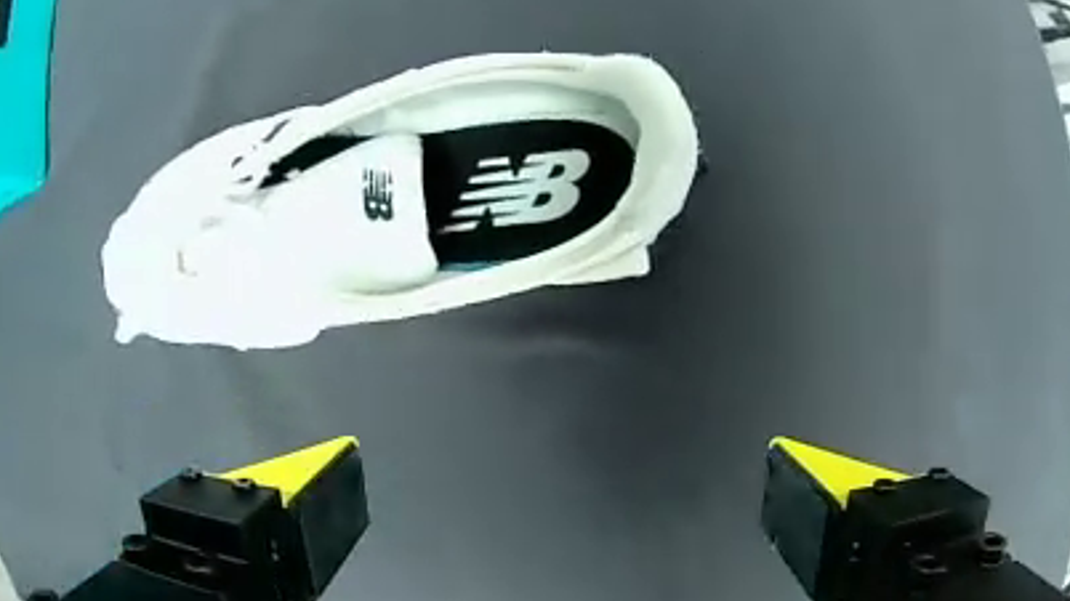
the depth at the white sneaker located at x=485, y=176 in inches? Reply in plain English.
=> Depth: 8.7 inches.
Width across the white sneaker located at x=485, y=176, please. Use inches. Reply in plain English.
=> Something like 3.3 inches.
